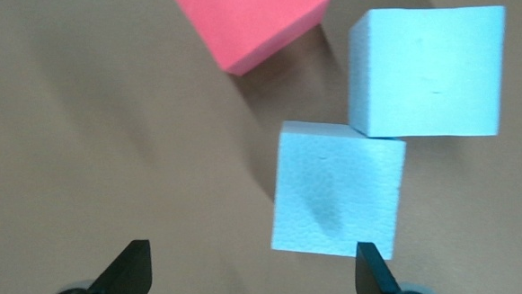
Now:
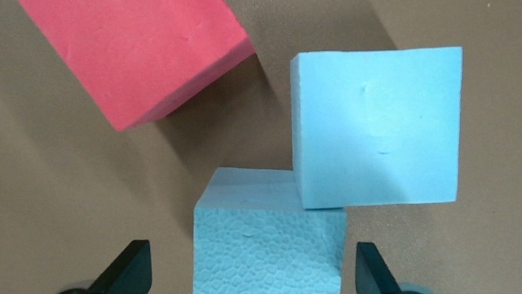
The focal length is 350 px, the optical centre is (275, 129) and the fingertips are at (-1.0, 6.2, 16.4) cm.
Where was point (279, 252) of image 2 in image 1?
[347, 172]
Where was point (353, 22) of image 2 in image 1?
out of view
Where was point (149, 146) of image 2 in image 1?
[228, 102]
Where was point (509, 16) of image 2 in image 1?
out of view
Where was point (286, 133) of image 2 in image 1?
[342, 93]
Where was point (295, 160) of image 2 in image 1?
[353, 109]
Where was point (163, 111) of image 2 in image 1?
[255, 60]
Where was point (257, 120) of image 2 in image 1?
[316, 85]
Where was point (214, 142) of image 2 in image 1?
[282, 100]
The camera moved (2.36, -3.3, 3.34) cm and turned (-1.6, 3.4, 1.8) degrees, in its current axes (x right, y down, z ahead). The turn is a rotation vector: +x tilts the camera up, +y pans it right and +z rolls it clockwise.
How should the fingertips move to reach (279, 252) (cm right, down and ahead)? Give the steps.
Match in image 1: (347, 172)
Lens distortion: small
With the camera's turn undone = (347, 172) rotated by (1.6, -3.4, -1.8) degrees = (327, 160)
Parallax in y = 160 - 252 = -92 px
Pixels from centre = 160 - 129 = 31 px
Depth = (focal length * move down - pixels from centre * move ahead) / parallax = (350 * (-3.3) - 31 * 3.34) / (-92) = (-1155 - 103.54) / (-92) = -1258.54 / (-92) = 13.7 cm
Right of the camera = (x - centre x) * depth / focal length = (279 - 275) * 13.7 / 350 = 0.2 cm
Down from the camera = (y - centre y) * depth / focal length = (252 - 129) * 13.7 / 350 = 4.8 cm
Offset = (right, down, depth) - fingertips = (0.2, 4.8, 13.7) - (-1.0, 6.2, 16.4) = (1.2, -1.4, -2.7) cm
Between the fingers? maybe
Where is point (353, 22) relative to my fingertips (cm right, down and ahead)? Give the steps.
Match in image 1: out of view, so can't triangulate
Estimated depth: about 18.4 cm
Right of the camera = (x - centre x) * depth / focal length = (353 - 275) * 18.4 / 350 = 4.1 cm
Down from the camera = (y - centre y) * depth / focal length = (22 - 129) * 18.4 / 350 = -5.6 cm
Offset = (right, down, depth) - fingertips = (4.1, -5.6, 18.4) - (-1.0, 6.2, 16.4) = (5.1, -11.8, 2.0) cm
Between the fingers? no
